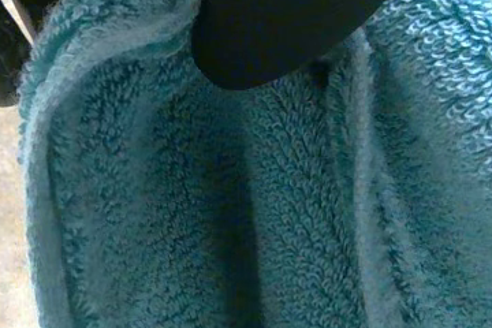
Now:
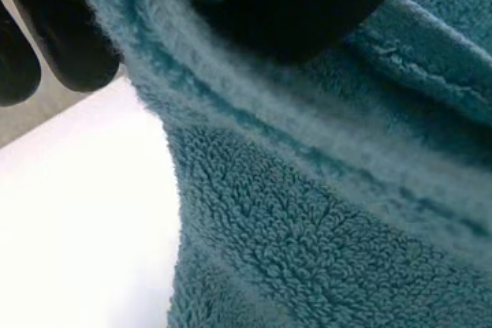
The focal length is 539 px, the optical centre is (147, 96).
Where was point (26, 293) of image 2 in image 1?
out of view
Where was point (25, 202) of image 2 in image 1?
out of view
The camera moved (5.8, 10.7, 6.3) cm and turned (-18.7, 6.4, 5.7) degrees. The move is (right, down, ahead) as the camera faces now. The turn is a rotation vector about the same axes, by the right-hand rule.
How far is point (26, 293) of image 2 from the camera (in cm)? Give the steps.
Match in image 1: out of view, so can't triangulate
Depth by eye ≈ 35.6 cm
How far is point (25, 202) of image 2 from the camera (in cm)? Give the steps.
Match in image 1: out of view, so can't triangulate
Depth by eye ≈ 49.1 cm
